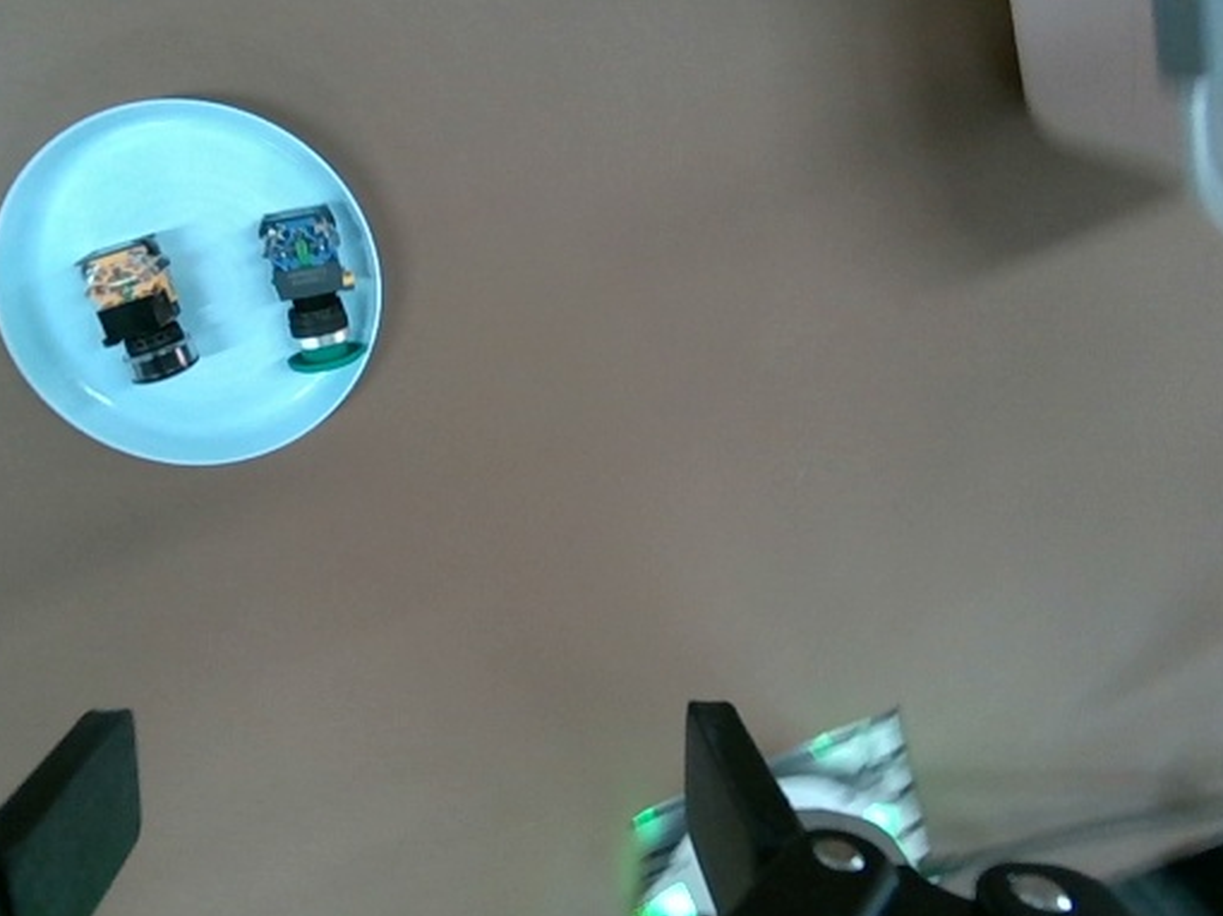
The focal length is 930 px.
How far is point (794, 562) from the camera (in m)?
0.581
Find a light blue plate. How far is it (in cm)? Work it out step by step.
Location: (188, 171)
Edges: (187, 101), (187, 463)
Size in the image = 463 - 101 = 362 px
Real size: about 18.3 cm
Distance = focal length * real size / size in the image = 930 * 18.3 / 362 = 47.0 cm
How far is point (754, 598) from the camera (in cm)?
58.7
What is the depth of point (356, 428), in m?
0.509
